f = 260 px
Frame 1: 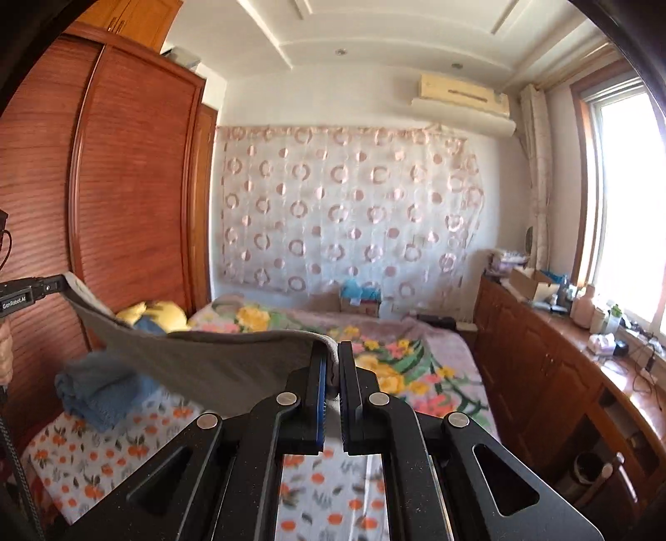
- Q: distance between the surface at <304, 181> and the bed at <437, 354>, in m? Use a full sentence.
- The distance from the surface at <304, 181> to the bed at <437, 354> is 1.65 m.
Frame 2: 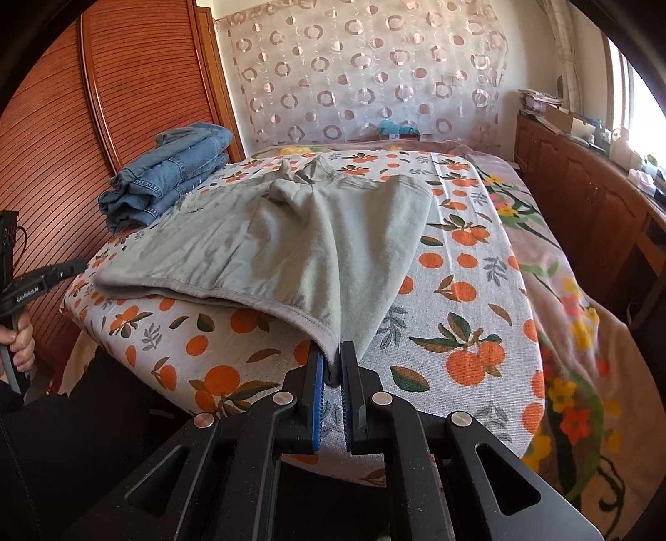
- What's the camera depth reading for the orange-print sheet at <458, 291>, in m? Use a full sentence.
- The range from the camera to the orange-print sheet at <458, 291> is 0.18 m.
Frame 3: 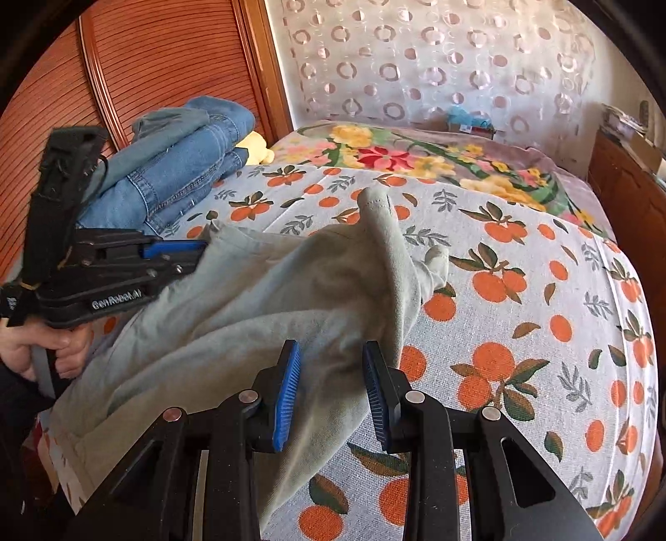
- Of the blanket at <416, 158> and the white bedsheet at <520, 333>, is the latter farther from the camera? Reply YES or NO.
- NO
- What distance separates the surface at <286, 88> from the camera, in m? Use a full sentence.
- The range from the camera to the surface at <286, 88> is 1.65 m.
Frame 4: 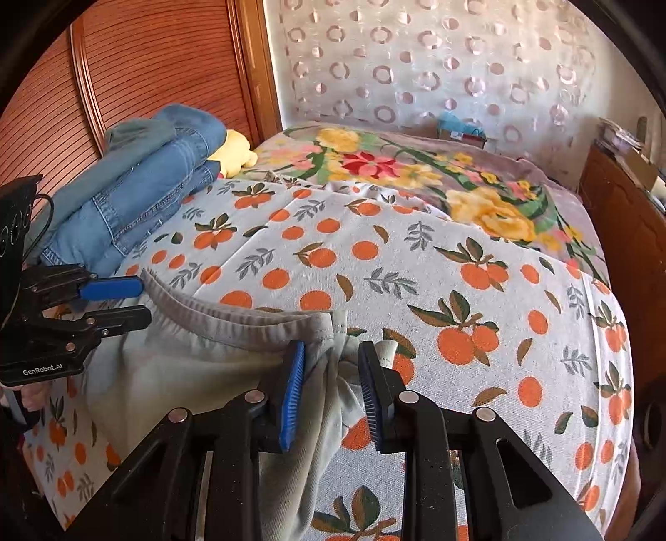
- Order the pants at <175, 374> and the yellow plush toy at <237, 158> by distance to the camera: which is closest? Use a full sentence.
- Of the two, the pants at <175, 374> and the yellow plush toy at <237, 158>, the one nearest the camera is the pants.
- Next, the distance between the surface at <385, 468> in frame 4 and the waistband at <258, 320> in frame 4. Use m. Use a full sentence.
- distance from the surface at <385, 468> in frame 4 to the waistband at <258, 320> in frame 4 is roughly 0.11 m
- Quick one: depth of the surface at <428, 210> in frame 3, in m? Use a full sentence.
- The surface at <428, 210> in frame 3 appears at a camera distance of 0.21 m.
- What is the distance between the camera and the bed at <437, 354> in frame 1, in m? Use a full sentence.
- Seen from the camera, the bed at <437, 354> in frame 1 lies at a depth of 1.16 m.
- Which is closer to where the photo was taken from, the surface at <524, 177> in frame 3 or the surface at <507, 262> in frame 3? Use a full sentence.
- Depth-wise, of the surface at <524, 177> in frame 3 and the surface at <507, 262> in frame 3, the nearer is the surface at <507, 262> in frame 3.
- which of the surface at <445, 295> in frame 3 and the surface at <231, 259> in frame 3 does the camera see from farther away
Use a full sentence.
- When the surface at <445, 295> in frame 3 and the surface at <231, 259> in frame 3 are compared by camera distance, the farther is the surface at <231, 259> in frame 3.
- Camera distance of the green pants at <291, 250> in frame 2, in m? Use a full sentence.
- Seen from the camera, the green pants at <291, 250> in frame 2 lies at a depth of 0.23 m.
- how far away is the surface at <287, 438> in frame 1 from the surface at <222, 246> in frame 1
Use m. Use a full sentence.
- The vector from the surface at <222, 246> in frame 1 to the surface at <287, 438> in frame 1 has a length of 2.46 m.
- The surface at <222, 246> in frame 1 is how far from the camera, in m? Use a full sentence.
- Judging by eye, the surface at <222, 246> in frame 1 is 2.26 m from the camera.
